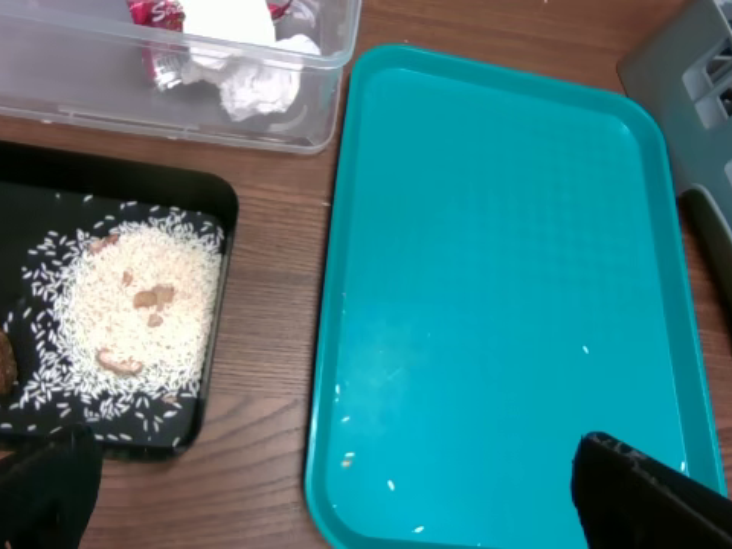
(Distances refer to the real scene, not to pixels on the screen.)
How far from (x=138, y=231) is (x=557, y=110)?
1.285 feet

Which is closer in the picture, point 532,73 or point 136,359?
point 136,359

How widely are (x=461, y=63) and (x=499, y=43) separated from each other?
0.072m

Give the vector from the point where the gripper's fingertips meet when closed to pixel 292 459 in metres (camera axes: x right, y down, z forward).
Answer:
(-0.042, 0.086, 0.222)

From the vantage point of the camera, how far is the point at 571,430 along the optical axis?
368 mm

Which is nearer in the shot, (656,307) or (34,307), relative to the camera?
(34,307)

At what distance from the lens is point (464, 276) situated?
39.1cm

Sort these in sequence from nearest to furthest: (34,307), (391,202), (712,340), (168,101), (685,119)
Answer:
(34,307) → (168,101) → (391,202) → (712,340) → (685,119)

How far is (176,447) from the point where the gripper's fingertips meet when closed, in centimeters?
24.1

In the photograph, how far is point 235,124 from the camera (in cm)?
37.4

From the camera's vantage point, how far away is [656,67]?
492 mm

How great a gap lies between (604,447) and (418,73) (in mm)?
425

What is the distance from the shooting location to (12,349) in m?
0.295

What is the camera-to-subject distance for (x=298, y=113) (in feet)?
1.218

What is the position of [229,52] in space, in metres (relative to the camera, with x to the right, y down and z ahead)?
(-0.083, -0.135, 0.296)

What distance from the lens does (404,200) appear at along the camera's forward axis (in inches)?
15.87

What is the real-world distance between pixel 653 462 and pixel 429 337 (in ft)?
0.941

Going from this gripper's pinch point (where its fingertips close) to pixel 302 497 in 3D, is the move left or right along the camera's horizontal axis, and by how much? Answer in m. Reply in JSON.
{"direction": "left", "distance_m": 0.034}

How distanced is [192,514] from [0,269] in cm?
20.2

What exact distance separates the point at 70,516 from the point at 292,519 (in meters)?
0.248

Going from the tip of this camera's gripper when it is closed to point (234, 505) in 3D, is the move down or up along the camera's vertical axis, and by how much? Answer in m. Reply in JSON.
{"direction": "down", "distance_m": 0.108}

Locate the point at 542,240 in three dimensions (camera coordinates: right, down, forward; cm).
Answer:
(14.6, -2.9, 42.2)

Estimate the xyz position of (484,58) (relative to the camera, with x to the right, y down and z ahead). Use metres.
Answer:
(0.114, -0.209, 0.486)

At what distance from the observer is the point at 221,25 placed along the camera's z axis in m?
0.354

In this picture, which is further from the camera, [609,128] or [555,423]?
[609,128]

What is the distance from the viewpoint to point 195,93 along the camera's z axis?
342 millimetres

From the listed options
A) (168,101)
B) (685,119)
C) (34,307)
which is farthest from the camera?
(685,119)
